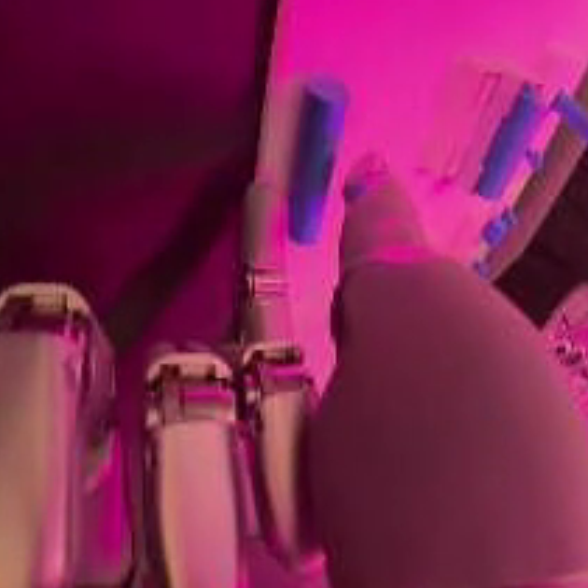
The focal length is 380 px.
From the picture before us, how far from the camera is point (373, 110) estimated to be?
0.143 metres

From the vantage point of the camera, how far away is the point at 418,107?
16.0cm

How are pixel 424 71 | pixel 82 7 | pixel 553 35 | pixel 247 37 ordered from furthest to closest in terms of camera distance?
pixel 553 35 → pixel 424 71 → pixel 247 37 → pixel 82 7

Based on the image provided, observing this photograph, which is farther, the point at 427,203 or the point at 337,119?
the point at 427,203

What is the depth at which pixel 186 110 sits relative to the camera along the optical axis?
0.324 ft

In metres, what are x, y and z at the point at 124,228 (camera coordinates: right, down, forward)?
(-0.051, -0.016, 0.108)

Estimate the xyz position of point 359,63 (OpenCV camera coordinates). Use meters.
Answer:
(0.022, -0.065, 0.123)

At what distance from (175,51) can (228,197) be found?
0.160 ft

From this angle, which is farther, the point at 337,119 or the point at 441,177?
the point at 441,177

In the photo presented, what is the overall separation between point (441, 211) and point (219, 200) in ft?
0.593

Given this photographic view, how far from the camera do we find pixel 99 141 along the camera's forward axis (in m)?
0.088

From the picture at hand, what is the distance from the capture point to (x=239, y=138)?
0.116 m

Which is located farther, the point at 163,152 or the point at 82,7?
the point at 163,152

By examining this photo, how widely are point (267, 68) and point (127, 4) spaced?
4.5 cm

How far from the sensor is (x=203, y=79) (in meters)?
0.096

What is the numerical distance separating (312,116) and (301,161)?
0.048ft

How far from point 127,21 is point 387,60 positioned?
0.094 metres

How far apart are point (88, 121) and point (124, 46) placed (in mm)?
17

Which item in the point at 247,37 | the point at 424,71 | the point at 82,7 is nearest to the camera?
the point at 82,7

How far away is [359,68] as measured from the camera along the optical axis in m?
0.125

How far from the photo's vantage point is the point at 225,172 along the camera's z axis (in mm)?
121

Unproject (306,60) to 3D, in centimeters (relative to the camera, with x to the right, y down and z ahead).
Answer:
(0.3, -5.8, 10.9)

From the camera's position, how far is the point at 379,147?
160 mm
